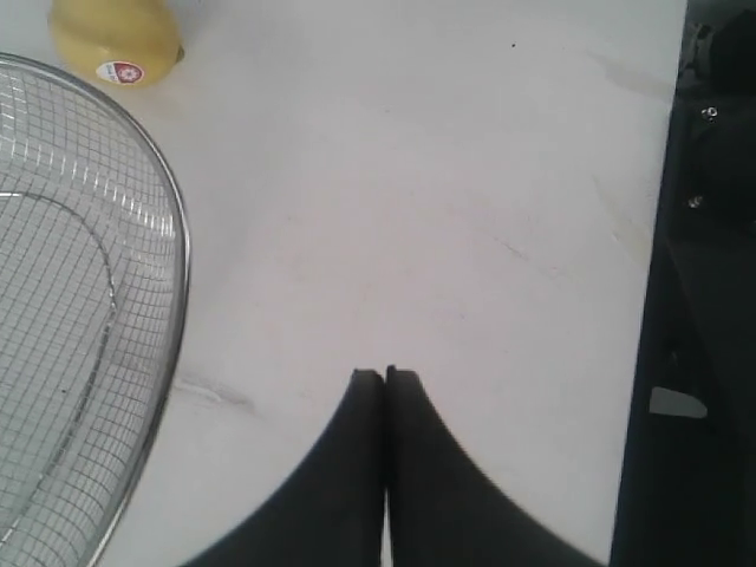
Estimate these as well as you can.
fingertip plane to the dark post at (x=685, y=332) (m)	0.218
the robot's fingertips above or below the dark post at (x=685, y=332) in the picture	below
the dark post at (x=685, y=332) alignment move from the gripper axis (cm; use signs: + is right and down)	[18.6, 9.7]
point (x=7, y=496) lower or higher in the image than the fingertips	lower
